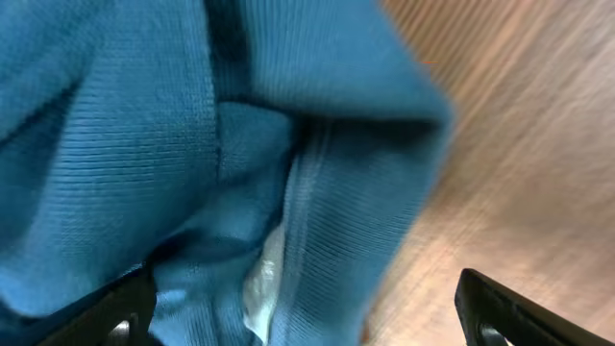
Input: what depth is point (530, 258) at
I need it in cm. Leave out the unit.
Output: 12.1
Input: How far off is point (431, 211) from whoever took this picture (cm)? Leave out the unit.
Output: 12.7
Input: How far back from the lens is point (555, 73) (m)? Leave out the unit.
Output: 0.108
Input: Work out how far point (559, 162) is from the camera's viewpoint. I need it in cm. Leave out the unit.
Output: 11.3
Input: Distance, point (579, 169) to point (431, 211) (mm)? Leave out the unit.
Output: 53
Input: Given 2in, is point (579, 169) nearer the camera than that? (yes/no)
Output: No.
